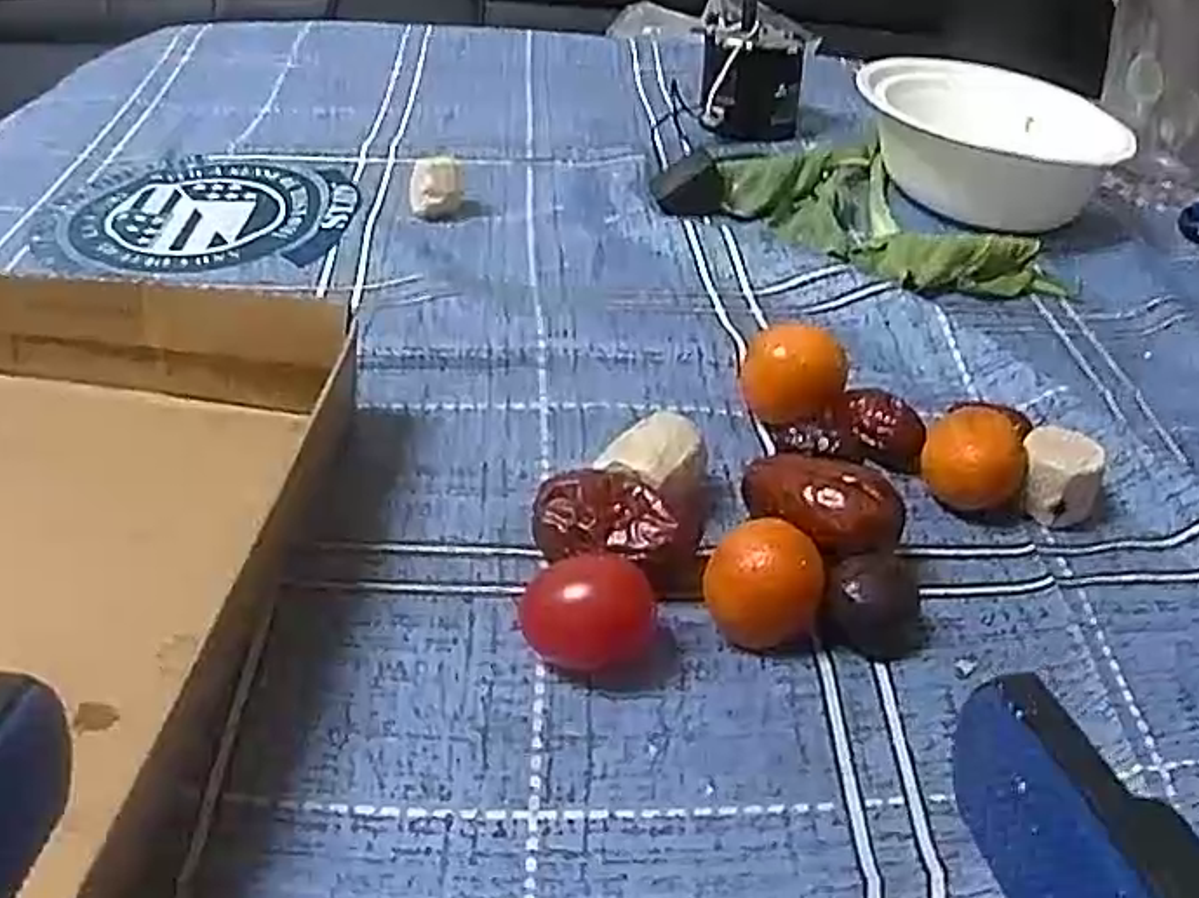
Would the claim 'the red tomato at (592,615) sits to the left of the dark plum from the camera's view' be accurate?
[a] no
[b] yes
[b]
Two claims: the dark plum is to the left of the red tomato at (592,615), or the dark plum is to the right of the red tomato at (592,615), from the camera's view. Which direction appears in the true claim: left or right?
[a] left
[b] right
[b]
